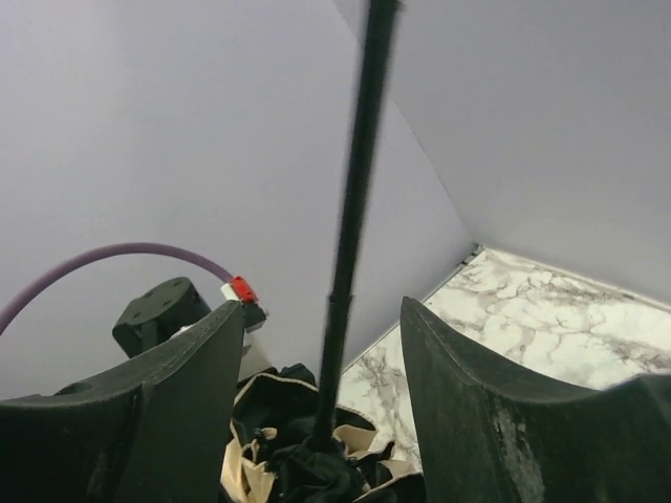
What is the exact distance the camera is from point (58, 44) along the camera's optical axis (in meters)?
0.575

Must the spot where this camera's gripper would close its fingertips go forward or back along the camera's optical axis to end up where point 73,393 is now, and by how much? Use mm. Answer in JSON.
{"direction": "back", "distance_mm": 78}

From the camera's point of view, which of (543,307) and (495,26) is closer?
(495,26)

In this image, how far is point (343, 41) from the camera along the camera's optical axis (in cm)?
73.7

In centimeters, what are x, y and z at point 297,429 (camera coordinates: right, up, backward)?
(-2.6, -11.1, -25.9)

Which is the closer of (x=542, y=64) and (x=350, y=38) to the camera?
(x=542, y=64)

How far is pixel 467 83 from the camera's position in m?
0.603

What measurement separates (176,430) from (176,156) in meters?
0.671

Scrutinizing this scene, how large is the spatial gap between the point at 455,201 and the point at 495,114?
31.0 centimetres

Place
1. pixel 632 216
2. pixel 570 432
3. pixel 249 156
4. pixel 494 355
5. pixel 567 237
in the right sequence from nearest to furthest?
pixel 570 432, pixel 494 355, pixel 632 216, pixel 567 237, pixel 249 156

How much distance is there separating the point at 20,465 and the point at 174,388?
36mm

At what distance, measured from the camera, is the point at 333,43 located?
731mm

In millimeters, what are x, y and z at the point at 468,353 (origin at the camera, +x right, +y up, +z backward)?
(29, -22, -92)

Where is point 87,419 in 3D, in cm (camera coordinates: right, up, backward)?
(-3.3, -2.2, -5.4)

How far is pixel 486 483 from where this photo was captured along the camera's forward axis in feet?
0.223

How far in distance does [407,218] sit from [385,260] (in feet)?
0.329

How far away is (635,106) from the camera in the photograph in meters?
0.418

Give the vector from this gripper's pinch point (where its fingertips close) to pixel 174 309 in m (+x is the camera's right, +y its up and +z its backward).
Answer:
(-0.116, -0.022, -0.156)

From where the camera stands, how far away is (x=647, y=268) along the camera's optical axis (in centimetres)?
56.3

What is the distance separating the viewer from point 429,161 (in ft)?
2.822

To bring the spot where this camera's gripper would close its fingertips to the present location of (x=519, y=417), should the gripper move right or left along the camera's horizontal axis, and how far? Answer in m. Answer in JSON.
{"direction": "right", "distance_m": 0.029}

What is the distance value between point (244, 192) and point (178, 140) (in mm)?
137

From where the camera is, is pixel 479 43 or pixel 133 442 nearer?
pixel 133 442

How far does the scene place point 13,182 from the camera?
0.601 meters

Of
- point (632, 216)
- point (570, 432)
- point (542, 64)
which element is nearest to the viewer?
point (570, 432)

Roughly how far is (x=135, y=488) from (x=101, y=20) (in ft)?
2.328

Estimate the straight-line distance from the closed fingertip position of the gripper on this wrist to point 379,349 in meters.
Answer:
0.714
